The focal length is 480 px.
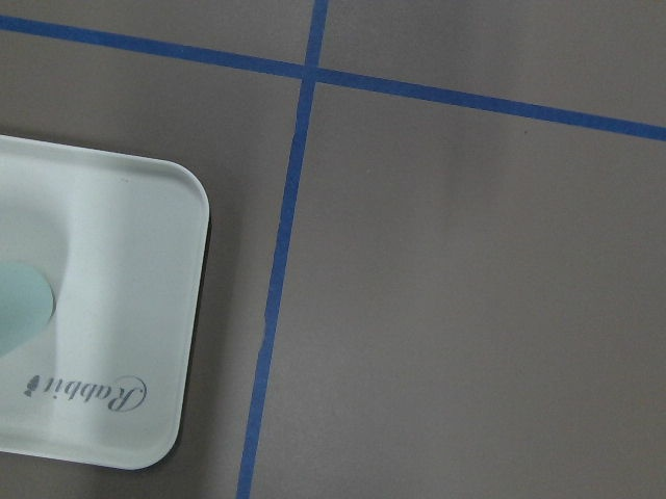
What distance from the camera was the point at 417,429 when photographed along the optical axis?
366 millimetres

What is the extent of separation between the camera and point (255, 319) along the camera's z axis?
0.358 m

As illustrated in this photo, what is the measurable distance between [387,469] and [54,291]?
282 millimetres

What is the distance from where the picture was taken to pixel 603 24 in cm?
35.3

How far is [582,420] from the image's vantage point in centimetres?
36.9

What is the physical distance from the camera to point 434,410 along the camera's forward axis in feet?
1.200

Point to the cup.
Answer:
(19, 306)

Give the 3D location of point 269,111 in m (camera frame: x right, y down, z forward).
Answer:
(-0.047, -0.099, 0.350)

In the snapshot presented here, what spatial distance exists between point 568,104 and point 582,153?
38mm

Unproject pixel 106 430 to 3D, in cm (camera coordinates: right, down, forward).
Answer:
(-16.9, 13.7, 35.8)

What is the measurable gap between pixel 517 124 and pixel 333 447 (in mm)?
280

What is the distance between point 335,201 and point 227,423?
18.6cm

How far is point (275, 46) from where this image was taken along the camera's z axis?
1.142ft

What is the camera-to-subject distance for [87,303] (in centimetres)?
35.2

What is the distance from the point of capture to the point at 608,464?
0.371 meters
